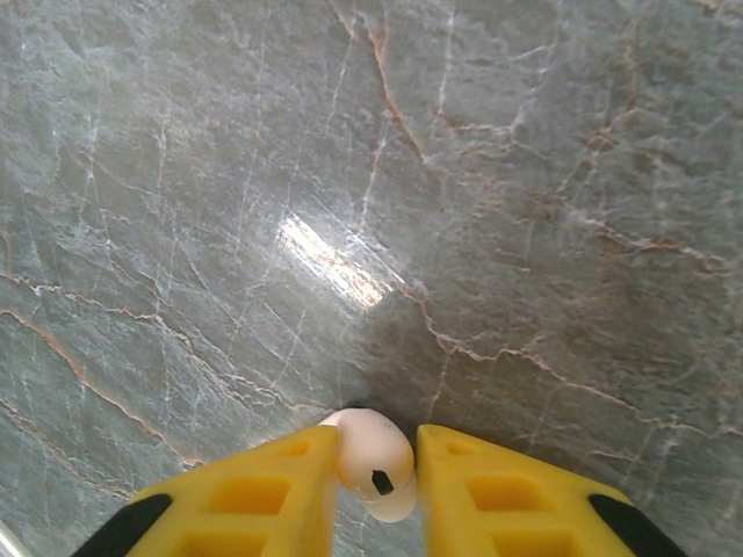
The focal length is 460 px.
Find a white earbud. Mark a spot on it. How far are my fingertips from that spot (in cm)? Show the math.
Where the fingertips would meet: at (378, 445), depth ≈ 9.3 cm
White earbud: at (369, 450), depth ≈ 8.5 cm
Ahead = object depth - fingertip depth = 8.5 - 9.3 = -0.8 cm
Right of the fingertips ≈ -0.2 cm
Down from the fingertips ≈ -0.2 cm
Total distance = √(ahead² + right² + down²) = √((-0.8)² + (-0.2)² + (-0.2)²) = 0.8 cm
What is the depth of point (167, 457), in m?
0.129
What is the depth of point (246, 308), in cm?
10.2
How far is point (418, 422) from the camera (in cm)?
9.2
